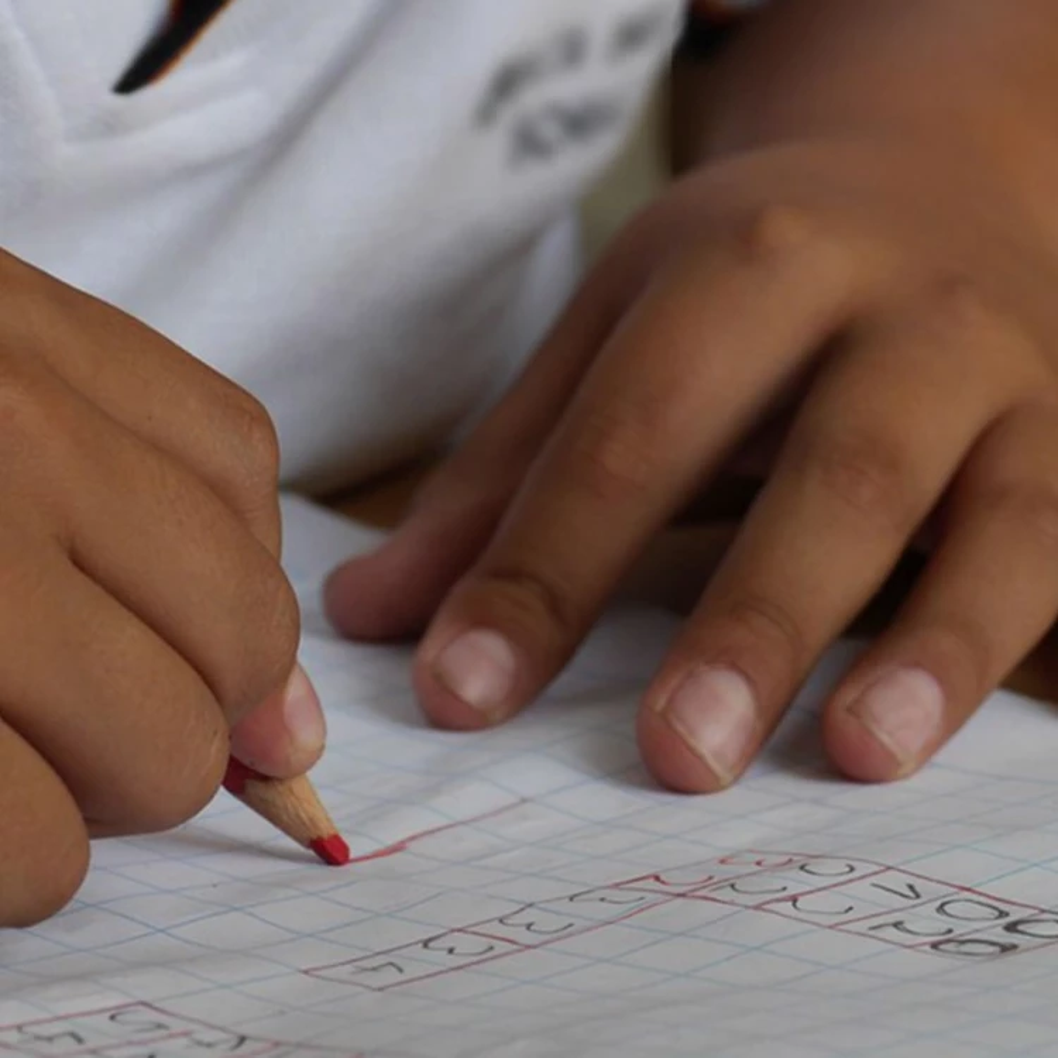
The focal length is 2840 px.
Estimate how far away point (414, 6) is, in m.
0.51
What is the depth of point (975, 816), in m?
0.37
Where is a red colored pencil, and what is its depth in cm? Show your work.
Position in the image: (289, 810)
Edges: (229, 765), (349, 855)
Apparent size = sqrt((349 - 229)^2 + (855 - 765)^2) = 150 px
True size: about 1.9 cm
Depth = focal length * true size / apparent size = 2840 * 1.9 / 150 = 36.0 cm
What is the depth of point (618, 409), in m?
0.44
